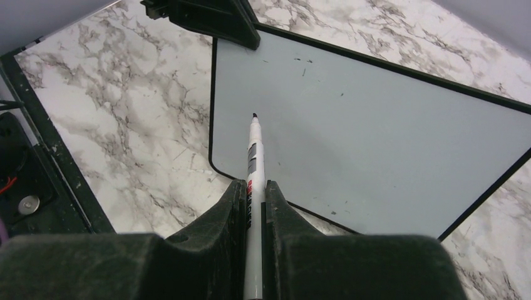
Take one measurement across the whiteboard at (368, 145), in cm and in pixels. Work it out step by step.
True size ≈ 30.0 cm
Opposite edges: (212, 98), (493, 183)
Size in pixels = √((493 − 212)² + (183 − 98)²) = 294 px
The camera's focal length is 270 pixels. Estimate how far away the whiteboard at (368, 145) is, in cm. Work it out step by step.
Depth = focal length × true size / size in pixels = 270 × 30.0 / 294 = 27.6 cm
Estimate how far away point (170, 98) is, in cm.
46.7
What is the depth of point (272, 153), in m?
0.328
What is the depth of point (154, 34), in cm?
52.9
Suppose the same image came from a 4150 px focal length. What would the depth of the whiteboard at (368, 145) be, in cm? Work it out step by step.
Depth = focal length × true size / size in pixels = 4150 × 30.0 / 294 = 423.5 cm
